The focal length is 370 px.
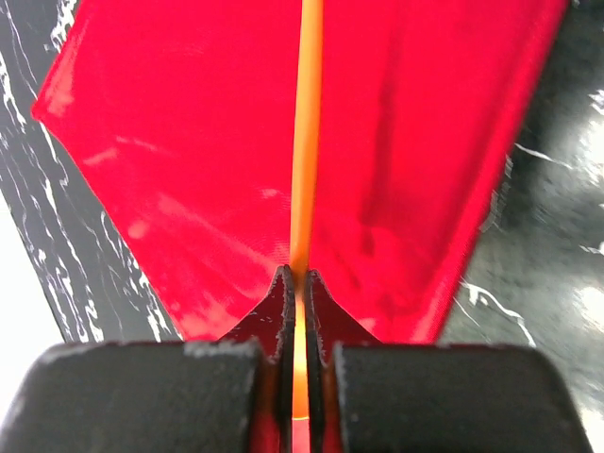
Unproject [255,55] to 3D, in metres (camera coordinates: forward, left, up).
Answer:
(0.176, 0.024, 0.084)

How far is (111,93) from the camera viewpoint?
0.798ft

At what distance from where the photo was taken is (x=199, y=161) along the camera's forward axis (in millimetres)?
221

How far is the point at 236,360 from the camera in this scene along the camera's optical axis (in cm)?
3.4

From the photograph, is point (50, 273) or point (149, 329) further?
point (50, 273)

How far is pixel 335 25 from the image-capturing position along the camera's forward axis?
5.92 inches

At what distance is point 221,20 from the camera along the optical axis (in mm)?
179

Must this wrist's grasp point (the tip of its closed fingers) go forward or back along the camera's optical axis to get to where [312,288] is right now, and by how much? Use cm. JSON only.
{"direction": "back", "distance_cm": 3.0}

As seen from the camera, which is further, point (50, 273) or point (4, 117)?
point (50, 273)

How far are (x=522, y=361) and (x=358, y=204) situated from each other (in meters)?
0.14

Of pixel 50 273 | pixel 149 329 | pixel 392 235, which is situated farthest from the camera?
pixel 50 273

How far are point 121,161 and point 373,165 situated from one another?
0.19 m

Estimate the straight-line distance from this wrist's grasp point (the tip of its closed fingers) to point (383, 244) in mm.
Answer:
47

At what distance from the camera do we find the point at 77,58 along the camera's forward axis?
0.25 metres

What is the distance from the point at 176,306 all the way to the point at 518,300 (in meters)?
0.24

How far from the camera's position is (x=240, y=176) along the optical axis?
0.21 m

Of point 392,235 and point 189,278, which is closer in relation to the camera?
point 392,235

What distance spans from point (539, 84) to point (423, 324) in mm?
109

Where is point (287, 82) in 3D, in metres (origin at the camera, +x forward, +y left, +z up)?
(0.172, 0.009, 0.069)

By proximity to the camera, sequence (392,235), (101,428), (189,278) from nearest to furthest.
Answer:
(101,428) → (392,235) → (189,278)

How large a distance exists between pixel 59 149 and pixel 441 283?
12.44 inches

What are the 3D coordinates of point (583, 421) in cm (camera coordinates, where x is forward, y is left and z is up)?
(15.6, -11.8, -8.1)

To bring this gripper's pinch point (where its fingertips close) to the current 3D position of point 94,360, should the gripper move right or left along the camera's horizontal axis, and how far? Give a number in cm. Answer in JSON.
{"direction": "left", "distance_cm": 1.8}

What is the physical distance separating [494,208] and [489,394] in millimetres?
130

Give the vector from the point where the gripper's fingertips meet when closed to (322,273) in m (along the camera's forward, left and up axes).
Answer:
(0.050, -0.011, -0.004)

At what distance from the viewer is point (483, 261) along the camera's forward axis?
0.15 metres

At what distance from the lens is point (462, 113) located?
13.4cm
